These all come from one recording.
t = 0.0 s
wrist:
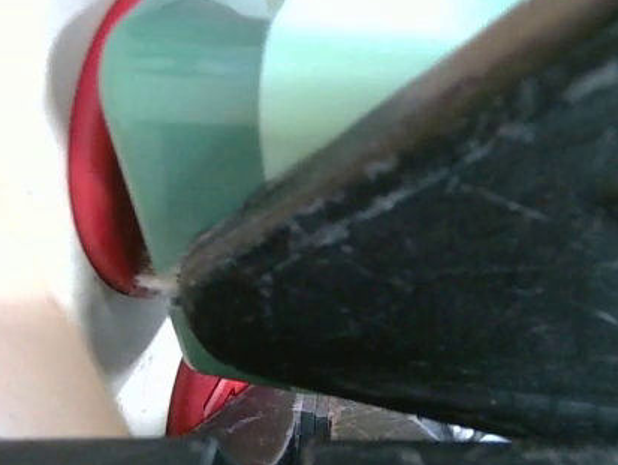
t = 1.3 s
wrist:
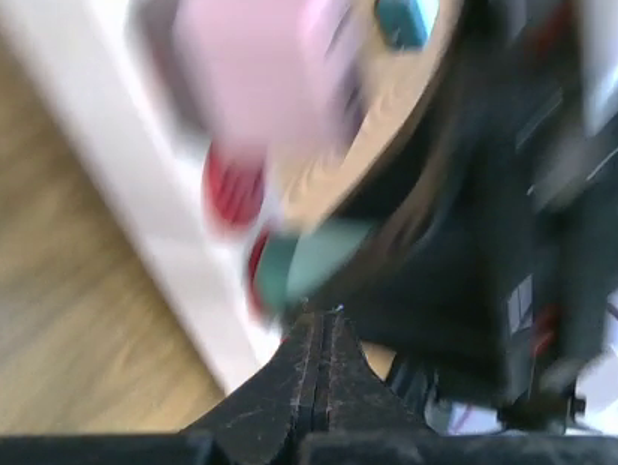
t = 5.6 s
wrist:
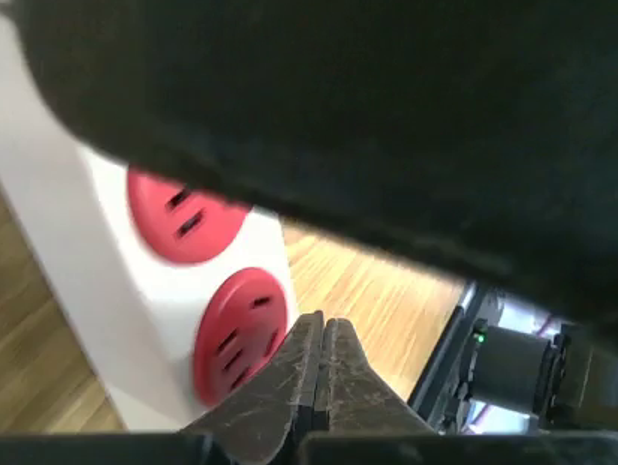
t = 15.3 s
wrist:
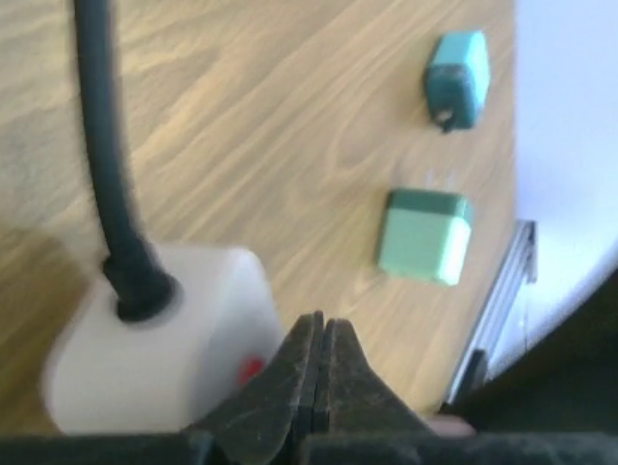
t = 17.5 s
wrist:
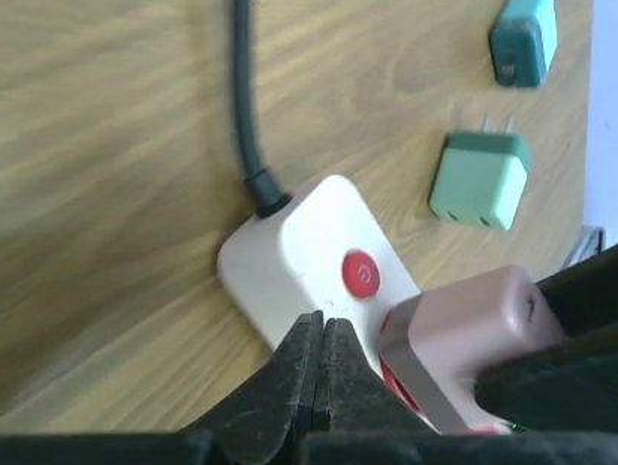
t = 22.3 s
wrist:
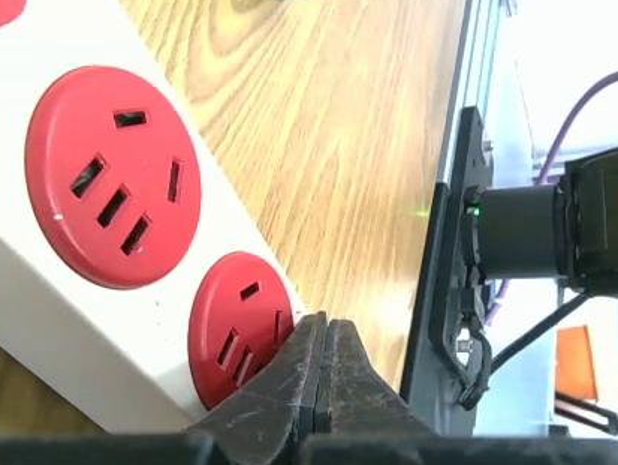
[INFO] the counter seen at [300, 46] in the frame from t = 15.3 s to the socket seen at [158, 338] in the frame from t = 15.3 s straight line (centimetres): 14.8
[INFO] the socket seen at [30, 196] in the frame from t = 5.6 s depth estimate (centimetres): 11.3
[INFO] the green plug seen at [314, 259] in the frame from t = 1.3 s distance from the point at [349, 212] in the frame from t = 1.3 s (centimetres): 1.9
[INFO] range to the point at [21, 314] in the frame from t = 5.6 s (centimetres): 12.5
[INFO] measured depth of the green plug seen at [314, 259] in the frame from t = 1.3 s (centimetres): 19.7
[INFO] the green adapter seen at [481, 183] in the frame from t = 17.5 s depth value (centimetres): 29.0
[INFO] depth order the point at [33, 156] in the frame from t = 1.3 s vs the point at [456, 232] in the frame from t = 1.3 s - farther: point at [33, 156] in the frame from t = 1.3 s
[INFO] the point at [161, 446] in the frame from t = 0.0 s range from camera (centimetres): 3.5
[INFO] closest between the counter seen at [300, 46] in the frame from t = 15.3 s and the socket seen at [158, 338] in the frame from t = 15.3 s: socket
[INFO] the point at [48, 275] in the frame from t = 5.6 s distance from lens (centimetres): 12.8
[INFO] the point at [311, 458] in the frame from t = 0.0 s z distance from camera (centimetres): 3.7
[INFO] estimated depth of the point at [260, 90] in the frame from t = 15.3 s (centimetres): 20.5
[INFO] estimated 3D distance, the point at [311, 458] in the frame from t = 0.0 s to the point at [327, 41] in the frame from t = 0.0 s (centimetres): 4.3
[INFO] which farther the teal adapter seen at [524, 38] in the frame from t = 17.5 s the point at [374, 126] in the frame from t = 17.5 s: teal adapter seen at [524, 38] in the frame from t = 17.5 s
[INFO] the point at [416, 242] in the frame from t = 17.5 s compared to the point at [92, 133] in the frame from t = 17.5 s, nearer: point at [92, 133] in the frame from t = 17.5 s
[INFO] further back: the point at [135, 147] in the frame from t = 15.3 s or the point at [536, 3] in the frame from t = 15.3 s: point at [536, 3] in the frame from t = 15.3 s
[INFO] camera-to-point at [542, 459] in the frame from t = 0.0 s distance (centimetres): 3.2
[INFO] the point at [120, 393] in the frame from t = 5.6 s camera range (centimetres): 14.3
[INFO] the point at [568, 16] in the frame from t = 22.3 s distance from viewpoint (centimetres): 60.1
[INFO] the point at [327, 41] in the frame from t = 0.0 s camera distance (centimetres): 6.3
